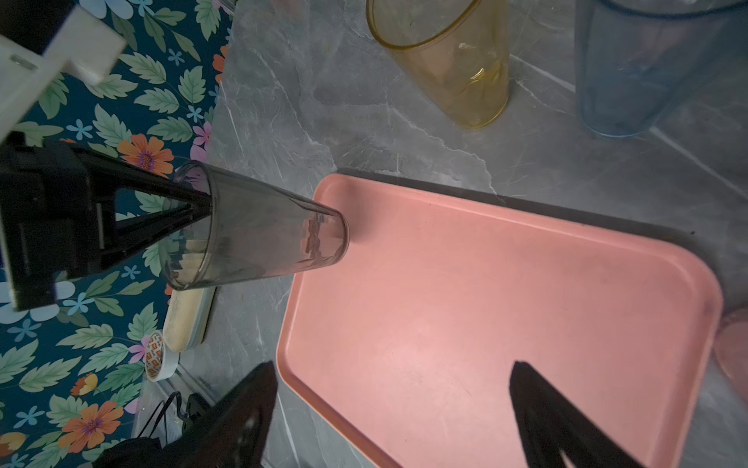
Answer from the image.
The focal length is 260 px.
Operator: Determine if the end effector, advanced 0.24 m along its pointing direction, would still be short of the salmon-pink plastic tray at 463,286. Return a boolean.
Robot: false
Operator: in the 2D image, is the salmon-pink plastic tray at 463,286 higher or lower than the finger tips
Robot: higher
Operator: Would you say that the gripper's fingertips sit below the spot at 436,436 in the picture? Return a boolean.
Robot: false
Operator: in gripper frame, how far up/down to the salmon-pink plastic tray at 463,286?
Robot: 0.073 m down
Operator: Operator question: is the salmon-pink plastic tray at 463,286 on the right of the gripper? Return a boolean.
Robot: true
